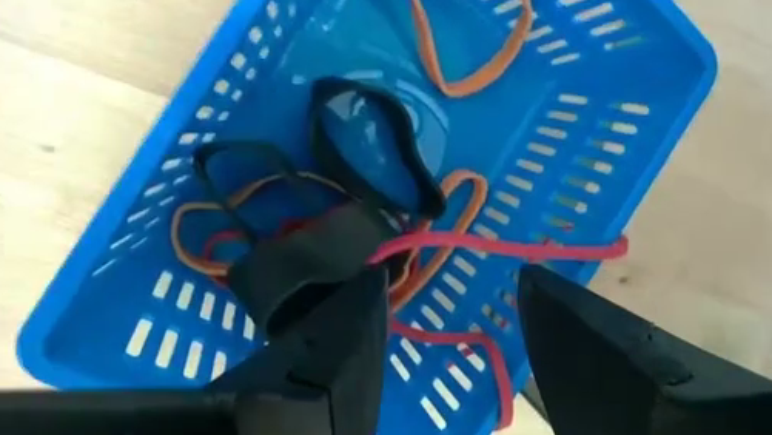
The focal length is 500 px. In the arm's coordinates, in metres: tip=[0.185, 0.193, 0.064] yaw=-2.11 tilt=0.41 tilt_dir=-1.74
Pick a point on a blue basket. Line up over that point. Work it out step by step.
Blue basket: at (567, 133)
Going straight down, the gripper lands at: (394, 234)
Error right in the picture ≈ 0.067 m
Error up in the picture ≈ 0.026 m
Picture right, in the arm's axes = (cos(yaw), sin(yaw)) = (cos(-2.11), sin(-2.11)) = (-0.513, -0.858)
Picture up, in the arm's axes = (-sin(yaw), cos(yaw)) = (0.858, -0.513)
Move = error right × picture right + error up × picture up = 0.067 × (-0.513, -0.858) + 0.026 × (0.858, -0.513) = (-0.012, -0.071) m
Target = tip + move = (0.185, 0.193) + (-0.012, -0.071) = (0.173, 0.122) m
Distance to move = √((-0.012)² + (-0.071)²) = 0.072 m
Lined up already (within 0.02 m)? 0.072 ≥ 0.02, so no
